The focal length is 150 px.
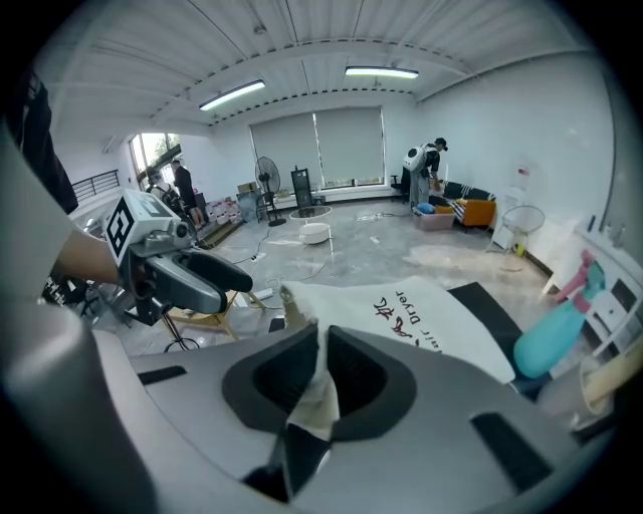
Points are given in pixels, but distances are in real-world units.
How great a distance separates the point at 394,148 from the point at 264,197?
3.622m

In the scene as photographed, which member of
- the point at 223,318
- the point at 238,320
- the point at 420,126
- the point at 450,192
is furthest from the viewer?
the point at 420,126

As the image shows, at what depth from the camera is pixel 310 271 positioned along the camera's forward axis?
1649 millimetres

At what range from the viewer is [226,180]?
146.31 inches

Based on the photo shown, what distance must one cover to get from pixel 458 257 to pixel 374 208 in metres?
2.168

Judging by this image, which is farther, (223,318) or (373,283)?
(373,283)

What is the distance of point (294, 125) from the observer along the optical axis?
10.432ft

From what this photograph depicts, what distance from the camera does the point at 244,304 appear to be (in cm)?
135.0

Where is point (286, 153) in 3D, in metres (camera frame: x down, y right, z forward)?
(-2.685, -0.978, 3.542)

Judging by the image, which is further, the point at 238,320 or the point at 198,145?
the point at 198,145

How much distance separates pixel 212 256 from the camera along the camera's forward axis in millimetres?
181

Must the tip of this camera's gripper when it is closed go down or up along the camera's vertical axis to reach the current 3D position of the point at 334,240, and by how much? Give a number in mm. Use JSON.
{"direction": "up", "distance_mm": 253}

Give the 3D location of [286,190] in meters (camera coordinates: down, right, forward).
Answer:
(-1.797, -1.035, 4.019)

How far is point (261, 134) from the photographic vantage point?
326.5 cm

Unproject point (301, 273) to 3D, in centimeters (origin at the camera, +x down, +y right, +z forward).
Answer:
(21.4, -23.9, 164.6)

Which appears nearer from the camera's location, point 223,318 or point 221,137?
point 223,318

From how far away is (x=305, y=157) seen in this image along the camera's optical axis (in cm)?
360.3

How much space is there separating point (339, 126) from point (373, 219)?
2.686m

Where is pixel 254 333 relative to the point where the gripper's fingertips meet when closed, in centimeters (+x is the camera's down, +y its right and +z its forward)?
(57.9, -53.9, 95.7)

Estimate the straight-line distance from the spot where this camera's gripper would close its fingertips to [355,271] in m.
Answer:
1.479

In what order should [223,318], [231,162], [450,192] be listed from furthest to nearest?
[231,162] → [450,192] → [223,318]

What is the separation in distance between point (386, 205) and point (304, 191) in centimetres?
195.7

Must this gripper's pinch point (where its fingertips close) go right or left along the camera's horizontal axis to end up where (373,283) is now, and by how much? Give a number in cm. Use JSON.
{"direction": "right", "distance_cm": 46.4}

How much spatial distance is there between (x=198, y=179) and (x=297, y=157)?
123.45 inches

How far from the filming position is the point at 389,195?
12.630 ft

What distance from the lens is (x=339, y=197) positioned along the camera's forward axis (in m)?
3.946

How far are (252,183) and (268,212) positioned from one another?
94.1 cm
